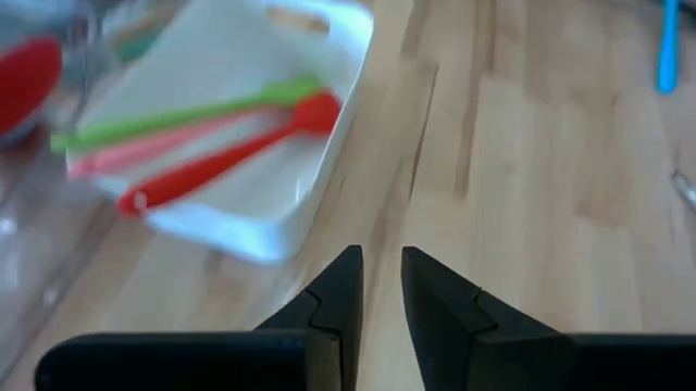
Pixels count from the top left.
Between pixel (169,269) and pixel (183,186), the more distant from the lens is pixel (169,269).
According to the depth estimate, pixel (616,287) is 25cm from the camera.
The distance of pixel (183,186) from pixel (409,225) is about 16cm.
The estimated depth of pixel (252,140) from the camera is 23cm.
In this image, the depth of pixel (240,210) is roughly 26cm.
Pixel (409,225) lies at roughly 27cm from the camera.
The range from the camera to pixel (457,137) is 31cm.
